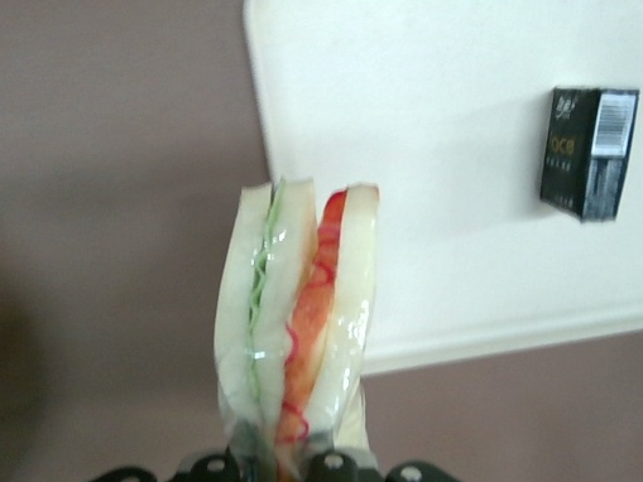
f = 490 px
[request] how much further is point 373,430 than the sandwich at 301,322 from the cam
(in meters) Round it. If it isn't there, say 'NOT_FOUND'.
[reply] ~0.23 meters.
